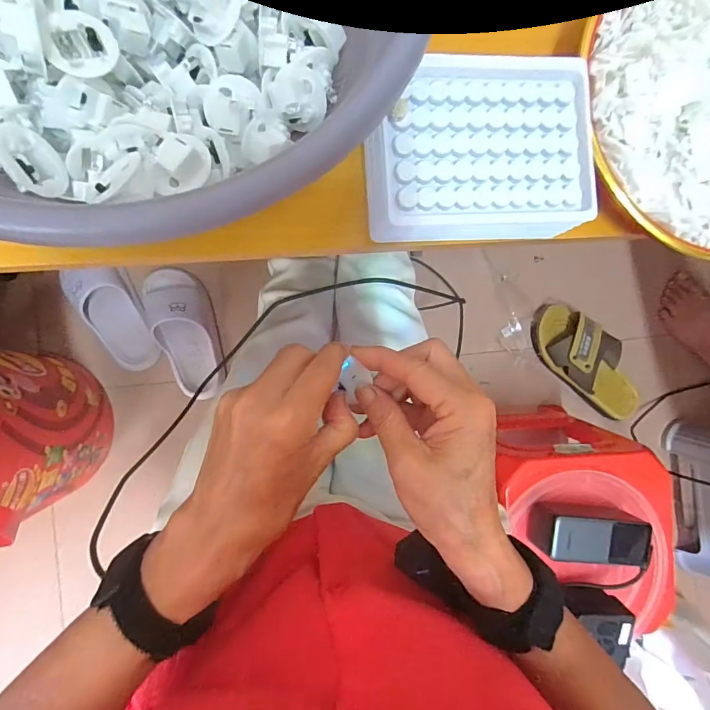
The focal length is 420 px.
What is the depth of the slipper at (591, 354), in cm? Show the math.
Edges: (534, 312), (639, 404)
Real span across the line of sight ~ 26.6 cm
Span in the image = sqrt((639 - 534)**2 + (404 - 312)**2) = 140 px
Distance from the camera = focal length * real span / span in the image = 420 * 26.6 / 140 = 79.8 cm
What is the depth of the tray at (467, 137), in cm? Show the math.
Edges: (364, 147), (592, 147)
Real span across the line of sight ~ 13.8 cm
Span in the image = 592 - 364 = 228 px
Distance from the camera = focal length * real span / span in the image = 420 * 13.8 / 228 = 25.4 cm
